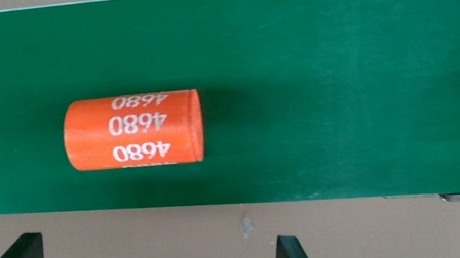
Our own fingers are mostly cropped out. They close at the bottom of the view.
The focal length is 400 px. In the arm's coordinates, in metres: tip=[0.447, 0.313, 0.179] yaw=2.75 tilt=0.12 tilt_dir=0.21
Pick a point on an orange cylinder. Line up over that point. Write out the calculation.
Orange cylinder: pixel (133, 129)
Where the gripper would land: (187, 159)
Error right in the picture ≈ -0.027 m
Error up in the picture ≈ 0.031 m
Picture right, in the arm's axes = (cos(yaw), sin(yaw)) = (cos(2.75), sin(2.75)) = (-0.924, 0.382)
Picture up, in the arm's axes = (-sin(yaw), cos(yaw)) = (-0.382, -0.924)
Move = error right × picture right + error up × picture up = -0.027 × (-0.924, 0.382) + 0.031 × (-0.382, -0.924) = (0.013, -0.039) m
New position = tip + move = (0.447, 0.313) + (0.013, -0.039) = (0.460, 0.274) m
Length of the move = √(0.013² + (-0.039)²) = 0.041 m
Lined up to begin with (within 0.02 m)? 0.041 ≥ 0.02, so no
